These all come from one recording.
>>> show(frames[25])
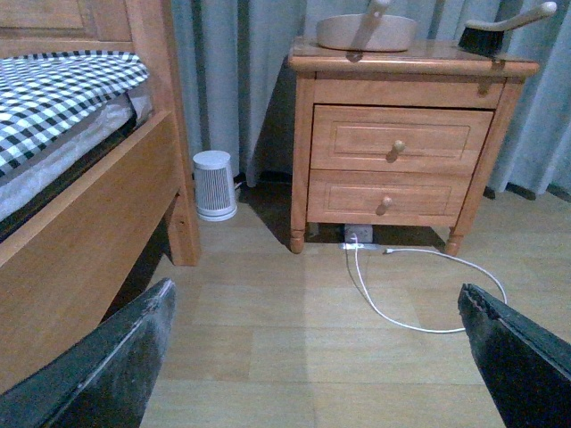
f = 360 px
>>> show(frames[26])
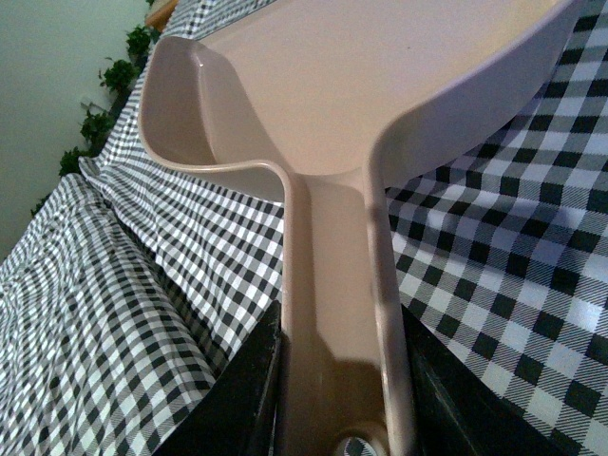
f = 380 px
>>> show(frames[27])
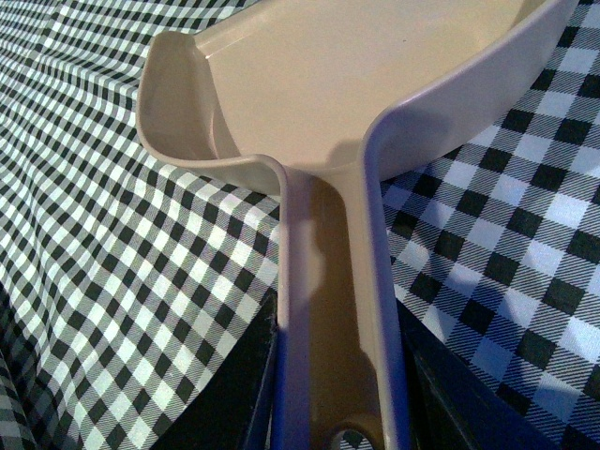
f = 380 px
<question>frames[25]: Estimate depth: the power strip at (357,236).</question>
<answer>about 99.3 cm</answer>
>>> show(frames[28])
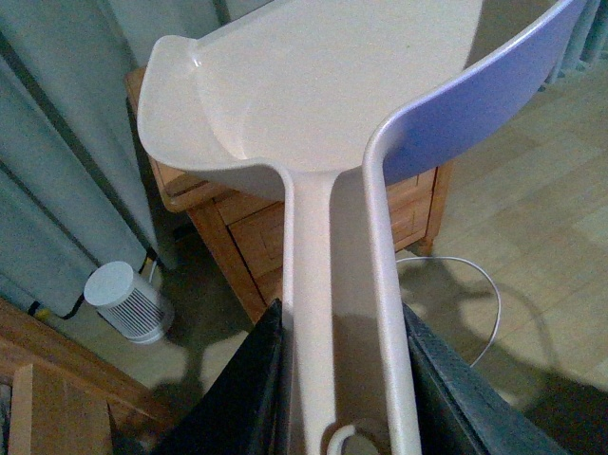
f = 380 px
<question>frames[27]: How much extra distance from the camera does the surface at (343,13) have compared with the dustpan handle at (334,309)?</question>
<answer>about 11.5 cm</answer>
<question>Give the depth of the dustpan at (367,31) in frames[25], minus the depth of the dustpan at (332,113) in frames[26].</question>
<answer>51.7 cm</answer>
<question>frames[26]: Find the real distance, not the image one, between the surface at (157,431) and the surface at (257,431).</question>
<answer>about 21.6 cm</answer>
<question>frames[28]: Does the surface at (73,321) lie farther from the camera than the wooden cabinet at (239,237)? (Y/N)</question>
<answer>Y</answer>
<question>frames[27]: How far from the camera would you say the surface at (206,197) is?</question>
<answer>about 21.8 cm</answer>
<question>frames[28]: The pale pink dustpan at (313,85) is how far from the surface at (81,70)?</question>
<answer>about 59.3 cm</answer>
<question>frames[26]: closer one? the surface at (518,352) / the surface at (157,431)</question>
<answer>the surface at (518,352)</answer>
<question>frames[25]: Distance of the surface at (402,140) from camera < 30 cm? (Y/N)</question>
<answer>N</answer>
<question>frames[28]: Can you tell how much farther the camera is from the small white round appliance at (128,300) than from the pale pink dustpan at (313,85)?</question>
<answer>about 54.8 cm</answer>
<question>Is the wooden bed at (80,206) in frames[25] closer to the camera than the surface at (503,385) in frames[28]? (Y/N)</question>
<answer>Y</answer>
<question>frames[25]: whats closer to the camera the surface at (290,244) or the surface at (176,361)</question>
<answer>the surface at (176,361)</answer>
